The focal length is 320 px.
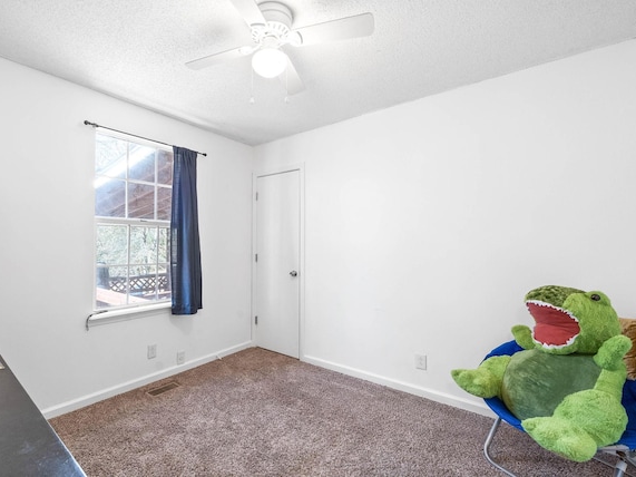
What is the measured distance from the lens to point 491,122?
2.29 meters

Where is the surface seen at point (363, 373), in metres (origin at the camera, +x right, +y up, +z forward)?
(0.41, -1.22, 2.88)

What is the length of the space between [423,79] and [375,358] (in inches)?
89.6

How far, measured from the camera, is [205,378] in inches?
113

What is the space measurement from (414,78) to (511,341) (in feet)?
6.20

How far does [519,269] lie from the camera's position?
85.5 inches

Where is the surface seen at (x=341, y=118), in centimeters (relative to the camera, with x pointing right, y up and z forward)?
(22, 113, 301)

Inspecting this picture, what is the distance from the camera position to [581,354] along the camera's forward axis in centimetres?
159

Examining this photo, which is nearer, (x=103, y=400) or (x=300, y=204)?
(x=103, y=400)

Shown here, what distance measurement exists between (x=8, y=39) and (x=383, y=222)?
2751 millimetres

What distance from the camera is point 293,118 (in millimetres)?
2985

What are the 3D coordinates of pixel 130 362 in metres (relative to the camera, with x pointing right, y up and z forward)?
(-1.56, -1.04, 2.64)

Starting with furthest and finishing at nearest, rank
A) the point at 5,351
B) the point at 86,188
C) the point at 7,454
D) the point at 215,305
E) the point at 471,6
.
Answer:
1. the point at 215,305
2. the point at 86,188
3. the point at 5,351
4. the point at 471,6
5. the point at 7,454

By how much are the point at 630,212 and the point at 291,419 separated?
246cm

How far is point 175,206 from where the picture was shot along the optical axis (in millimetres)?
2897

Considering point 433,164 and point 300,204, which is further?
point 300,204

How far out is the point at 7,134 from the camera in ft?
6.68

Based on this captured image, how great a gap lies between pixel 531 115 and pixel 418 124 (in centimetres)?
78

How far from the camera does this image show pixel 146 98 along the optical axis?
256 centimetres

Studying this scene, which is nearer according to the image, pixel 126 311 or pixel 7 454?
pixel 7 454

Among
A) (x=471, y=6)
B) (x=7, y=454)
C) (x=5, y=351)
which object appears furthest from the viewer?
(x=5, y=351)

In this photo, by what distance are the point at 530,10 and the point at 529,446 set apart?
7.97 feet

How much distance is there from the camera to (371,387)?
271cm
